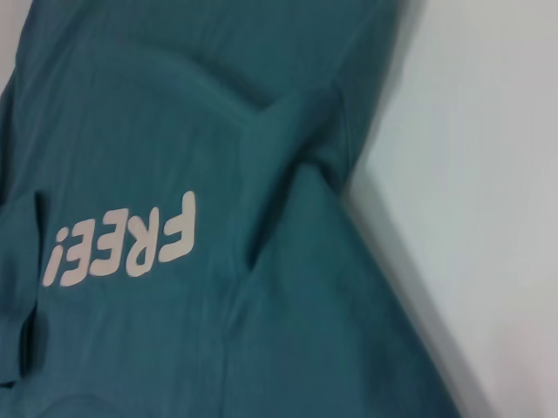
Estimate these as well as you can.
What distance is the point at (378, 91) from the camera at? Tell me briefly.
=> Its depth is about 11.8 inches.
Give me the range from the camera to the point at (270, 294). Tell me briefly.
=> It's about 11.6 inches away.
Which is nearest the camera out of the point at (145, 244) and the point at (43, 256)? Tell me briefly.
=> The point at (145, 244) is in front.
Need depth of the point at (280, 110) from the camera. Tell me briefly.
=> That's 12.7 inches.
